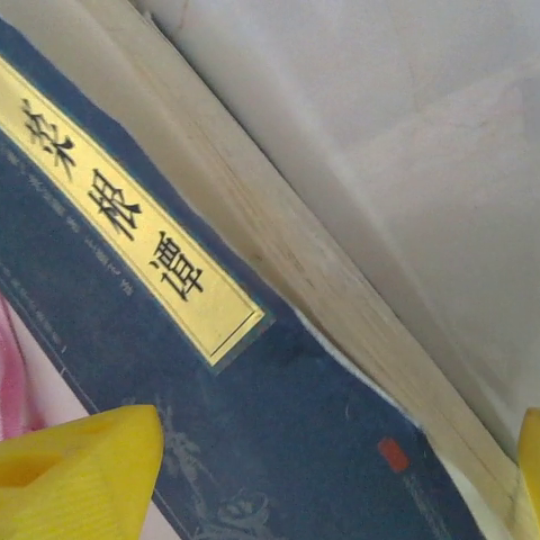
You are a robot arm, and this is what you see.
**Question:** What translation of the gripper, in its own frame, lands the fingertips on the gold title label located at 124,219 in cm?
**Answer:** left: 5.4 cm / up: 3.4 cm / forward: 3.4 cm

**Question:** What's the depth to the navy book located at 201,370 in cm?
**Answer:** about 11.8 cm

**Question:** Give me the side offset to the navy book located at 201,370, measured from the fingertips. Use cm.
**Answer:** left: 3.7 cm

